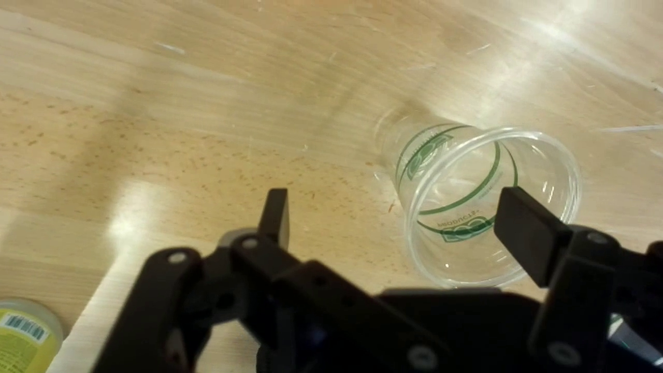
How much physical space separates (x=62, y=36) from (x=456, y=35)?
0.252m

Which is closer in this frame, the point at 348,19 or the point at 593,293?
the point at 593,293

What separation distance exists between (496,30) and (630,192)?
0.196 m

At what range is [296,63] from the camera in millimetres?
253

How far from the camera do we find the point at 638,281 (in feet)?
0.370

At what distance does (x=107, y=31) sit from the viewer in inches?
9.04

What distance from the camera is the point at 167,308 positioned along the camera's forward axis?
8.5 centimetres

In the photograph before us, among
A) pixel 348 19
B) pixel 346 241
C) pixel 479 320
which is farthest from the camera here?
pixel 346 241

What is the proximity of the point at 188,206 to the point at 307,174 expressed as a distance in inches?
3.52

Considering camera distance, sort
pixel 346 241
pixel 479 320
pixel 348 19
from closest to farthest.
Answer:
pixel 479 320 < pixel 348 19 < pixel 346 241

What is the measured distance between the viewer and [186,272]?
98 mm

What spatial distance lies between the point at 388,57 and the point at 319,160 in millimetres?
87

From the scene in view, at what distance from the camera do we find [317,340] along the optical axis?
0.087 metres

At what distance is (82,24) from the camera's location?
22.6 centimetres

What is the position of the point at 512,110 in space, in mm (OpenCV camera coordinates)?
(138, -60, 294)

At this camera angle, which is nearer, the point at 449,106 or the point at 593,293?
the point at 593,293

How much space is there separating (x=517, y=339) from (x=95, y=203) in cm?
27.7

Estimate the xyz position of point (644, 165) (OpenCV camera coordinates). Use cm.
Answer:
(27.1, -2.0, 33.2)

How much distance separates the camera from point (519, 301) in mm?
93

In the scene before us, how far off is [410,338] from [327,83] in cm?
21.6

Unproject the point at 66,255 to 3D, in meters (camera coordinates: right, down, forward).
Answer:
(-0.193, 0.049, 0.276)

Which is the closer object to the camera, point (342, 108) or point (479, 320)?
point (479, 320)

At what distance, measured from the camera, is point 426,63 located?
10.59 inches
